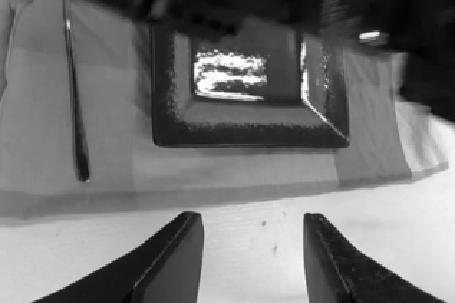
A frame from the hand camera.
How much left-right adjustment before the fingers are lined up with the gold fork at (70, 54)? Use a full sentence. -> The lateral shift required before the jaws line up with the gold fork at (70, 54) is 5.8in left.
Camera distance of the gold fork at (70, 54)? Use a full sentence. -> Measured from the camera, the gold fork at (70, 54) is 14.2in away.
